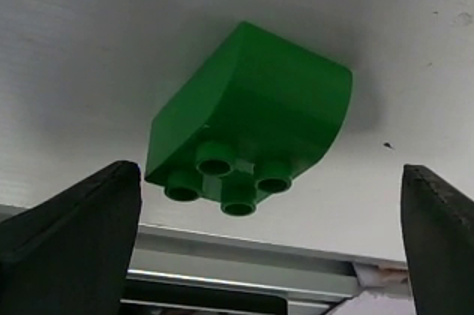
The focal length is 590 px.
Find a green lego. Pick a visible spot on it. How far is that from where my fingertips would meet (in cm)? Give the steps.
Where the fingertips would meet: at (267, 177), depth ≈ 14.9 cm
Green lego: at (258, 116), depth ≈ 13.2 cm
Forward = object depth − fingertip depth = 13.2 − 14.9 = -1.7 cm
Right of the fingertips ≈ -0.1 cm
Down from the fingertips ≈ -1.6 cm
Straight-line distance = √(forward² + right² + down²) = √((-1.7)² + (-0.1)² + (-1.6)²) = 2.3 cm
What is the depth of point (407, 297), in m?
0.289
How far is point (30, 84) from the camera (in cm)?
14.7
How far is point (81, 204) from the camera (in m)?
0.110
